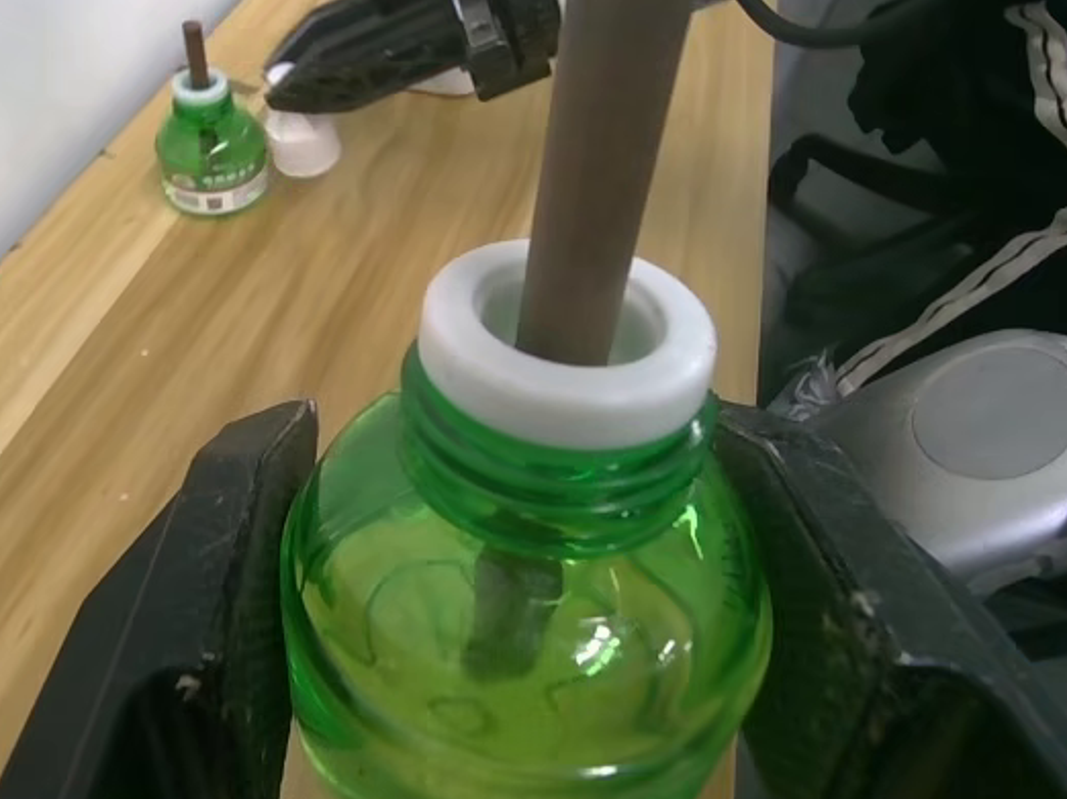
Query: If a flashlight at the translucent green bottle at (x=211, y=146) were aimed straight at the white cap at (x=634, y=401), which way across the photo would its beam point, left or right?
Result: Right
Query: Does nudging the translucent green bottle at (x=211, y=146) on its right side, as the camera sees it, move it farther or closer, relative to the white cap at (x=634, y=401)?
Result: Farther
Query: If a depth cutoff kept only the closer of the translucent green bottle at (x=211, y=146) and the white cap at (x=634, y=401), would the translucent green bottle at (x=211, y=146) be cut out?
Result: Yes
